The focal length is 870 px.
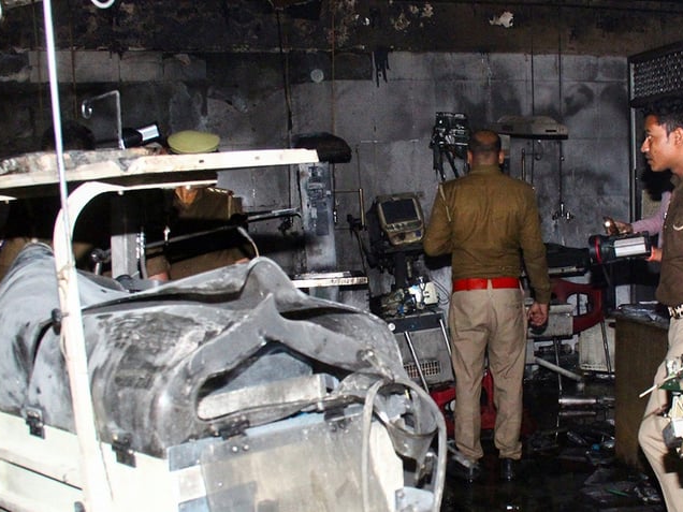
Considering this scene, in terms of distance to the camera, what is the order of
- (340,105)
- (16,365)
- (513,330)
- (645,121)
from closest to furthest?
(16,365) < (645,121) < (513,330) < (340,105)

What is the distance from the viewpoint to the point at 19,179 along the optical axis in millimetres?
2525

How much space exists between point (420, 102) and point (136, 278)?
4379 millimetres

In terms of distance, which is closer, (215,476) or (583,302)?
(215,476)

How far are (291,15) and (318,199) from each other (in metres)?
1.49

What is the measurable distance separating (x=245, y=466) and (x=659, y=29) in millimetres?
6976

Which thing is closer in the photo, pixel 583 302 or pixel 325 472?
pixel 325 472

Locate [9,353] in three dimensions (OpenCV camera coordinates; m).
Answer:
(-1.02, 0.30, 2.68)

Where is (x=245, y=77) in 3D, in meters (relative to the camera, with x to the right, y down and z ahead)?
(-0.77, -1.42, 6.95)

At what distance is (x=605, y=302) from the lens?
24.1 ft

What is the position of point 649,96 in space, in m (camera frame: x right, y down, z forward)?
(2.56, -1.33, 7.16)

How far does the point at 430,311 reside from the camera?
5.79 m

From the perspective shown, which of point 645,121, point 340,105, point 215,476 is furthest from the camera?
point 340,105

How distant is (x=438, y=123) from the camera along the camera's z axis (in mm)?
7241

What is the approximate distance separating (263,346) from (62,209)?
0.63m

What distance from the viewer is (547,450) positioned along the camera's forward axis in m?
5.38

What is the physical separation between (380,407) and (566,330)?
4.26 m

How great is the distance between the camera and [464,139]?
7.24m

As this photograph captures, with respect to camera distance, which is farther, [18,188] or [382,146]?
[382,146]

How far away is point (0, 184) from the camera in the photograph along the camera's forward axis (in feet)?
8.55

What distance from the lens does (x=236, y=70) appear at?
6927 millimetres

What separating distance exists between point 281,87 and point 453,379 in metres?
2.81

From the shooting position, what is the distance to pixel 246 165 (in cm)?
242
